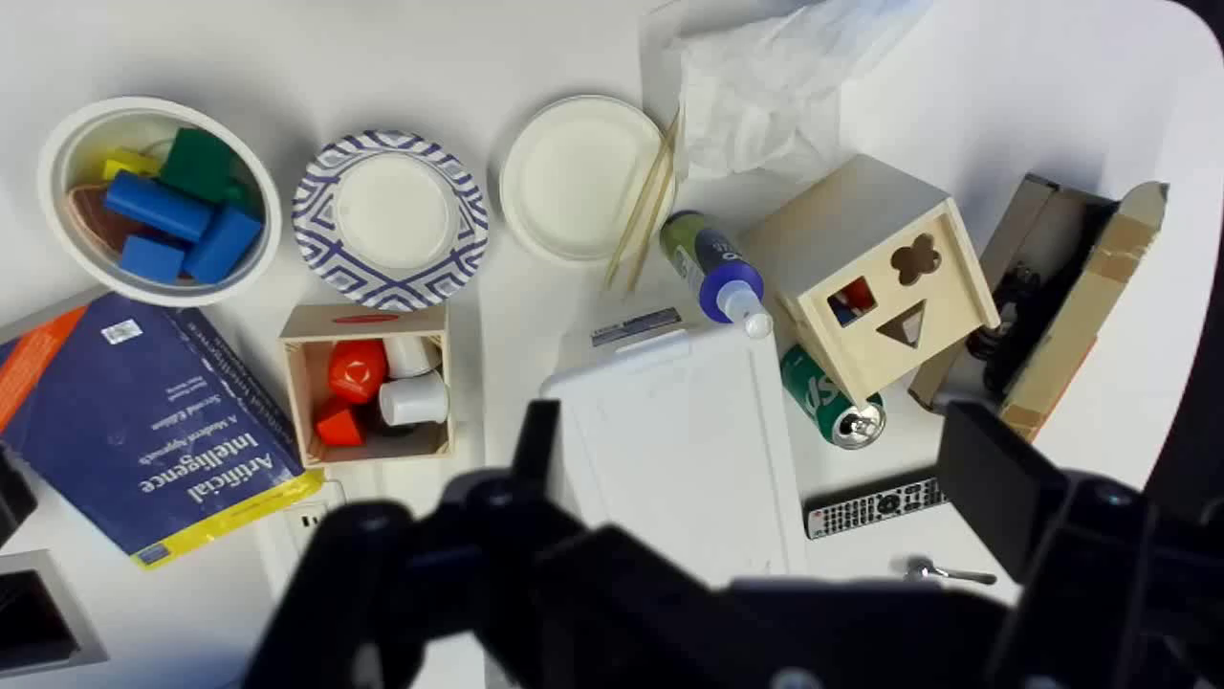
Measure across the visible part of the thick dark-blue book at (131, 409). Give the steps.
True span ≈ 24.3 cm
Edges: (71, 309), (210, 540)
Apparent span = √((210 - 71)² + (540 - 309)²) = 270 px
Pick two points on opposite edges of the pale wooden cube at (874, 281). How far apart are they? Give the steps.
True span ≈ 18.9 cm
Edges: (816, 184), (924, 362)
Apparent span = √((924 - 816)² + (362 - 184)²) = 208 px
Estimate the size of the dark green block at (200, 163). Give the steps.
True span ≈ 4.5 cm
Edges: (188, 193), (213, 136)
Apparent span = √((213 - 188)² + (193 - 136)²) = 62 px
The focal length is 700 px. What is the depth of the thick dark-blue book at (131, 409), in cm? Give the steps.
Depth = focal length × true span / apparent span = 700 × 24.3 / 270 = 63.0 cm
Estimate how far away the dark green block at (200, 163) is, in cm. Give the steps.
Depth = focal length × true span / apparent span = 700 × 4.5 / 62 = 50.8 cm
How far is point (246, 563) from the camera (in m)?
0.751
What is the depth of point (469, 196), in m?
0.579
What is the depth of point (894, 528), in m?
0.912
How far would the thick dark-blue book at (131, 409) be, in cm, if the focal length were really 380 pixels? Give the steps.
Depth = focal length × true span / apparent span = 380 × 24.3 / 270 = 34.2 cm
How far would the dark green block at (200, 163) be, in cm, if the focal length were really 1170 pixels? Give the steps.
Depth = focal length × true span / apparent span = 1170 × 4.5 / 62 = 84.9 cm
